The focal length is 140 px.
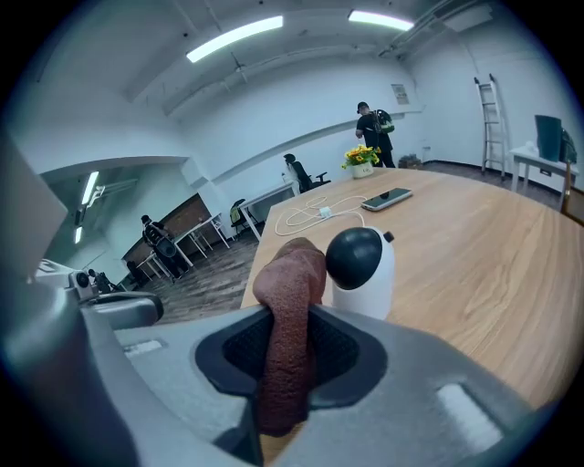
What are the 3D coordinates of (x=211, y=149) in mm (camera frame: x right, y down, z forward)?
(-1672, -1751, 2307)

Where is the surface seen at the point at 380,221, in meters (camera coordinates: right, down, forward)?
(0.206, -0.032, 0.295)

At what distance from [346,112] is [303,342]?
3462mm

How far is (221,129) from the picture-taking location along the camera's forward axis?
2159 mm

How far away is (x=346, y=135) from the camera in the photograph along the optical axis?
2.413 meters

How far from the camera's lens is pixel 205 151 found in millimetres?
2317

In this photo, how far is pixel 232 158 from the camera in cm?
244.4

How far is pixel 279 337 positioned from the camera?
0.263ft

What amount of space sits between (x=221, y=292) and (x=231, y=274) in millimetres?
336

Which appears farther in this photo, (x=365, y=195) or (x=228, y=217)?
(x=228, y=217)

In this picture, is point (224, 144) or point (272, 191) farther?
point (224, 144)

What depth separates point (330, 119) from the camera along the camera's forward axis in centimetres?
222.6

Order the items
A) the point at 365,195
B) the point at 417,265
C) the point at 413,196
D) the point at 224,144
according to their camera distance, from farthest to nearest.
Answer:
1. the point at 224,144
2. the point at 365,195
3. the point at 413,196
4. the point at 417,265

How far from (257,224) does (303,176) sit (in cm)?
160.3

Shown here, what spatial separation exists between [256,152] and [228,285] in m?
2.422

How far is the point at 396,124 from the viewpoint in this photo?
218.1 cm

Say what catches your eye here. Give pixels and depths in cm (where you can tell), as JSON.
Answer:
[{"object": "wooden desk", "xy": [484, 265]}, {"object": "soft brown cloth", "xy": [290, 283], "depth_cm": 9.3}]

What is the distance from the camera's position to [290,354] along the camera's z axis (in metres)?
0.078
